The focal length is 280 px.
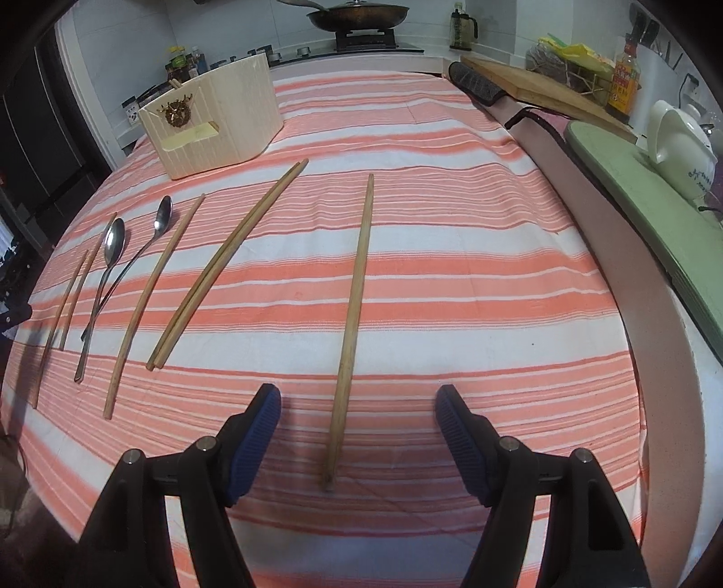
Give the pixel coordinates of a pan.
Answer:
(356, 16)

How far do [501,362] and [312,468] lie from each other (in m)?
0.11

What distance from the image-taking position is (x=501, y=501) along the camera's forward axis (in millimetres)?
50

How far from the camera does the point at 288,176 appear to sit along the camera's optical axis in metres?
0.24

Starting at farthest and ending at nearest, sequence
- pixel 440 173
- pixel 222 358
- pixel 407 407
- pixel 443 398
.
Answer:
pixel 440 173 > pixel 222 358 > pixel 407 407 > pixel 443 398

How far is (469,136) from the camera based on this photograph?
0.24 metres

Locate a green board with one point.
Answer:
(654, 212)

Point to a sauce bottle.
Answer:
(625,76)

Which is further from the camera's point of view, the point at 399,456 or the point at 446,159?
the point at 446,159

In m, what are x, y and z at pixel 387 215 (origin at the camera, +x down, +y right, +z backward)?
(-0.074, 0.023, -0.200)

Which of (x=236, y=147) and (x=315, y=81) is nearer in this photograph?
(x=236, y=147)

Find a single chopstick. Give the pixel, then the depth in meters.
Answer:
[355,308], 0.162 meters

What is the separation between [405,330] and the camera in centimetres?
15.1

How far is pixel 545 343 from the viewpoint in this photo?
0.13 m

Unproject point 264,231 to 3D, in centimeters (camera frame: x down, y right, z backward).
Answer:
(-6.4, -7.3, -20.6)

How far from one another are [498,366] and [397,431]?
0.207 feet

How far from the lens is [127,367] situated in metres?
0.15

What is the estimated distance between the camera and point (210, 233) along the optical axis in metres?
0.22

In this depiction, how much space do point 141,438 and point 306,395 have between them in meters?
0.12

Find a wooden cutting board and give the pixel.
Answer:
[542,86]

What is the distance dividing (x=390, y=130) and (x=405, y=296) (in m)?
0.23

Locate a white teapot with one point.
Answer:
(682, 149)

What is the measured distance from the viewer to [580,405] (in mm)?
110
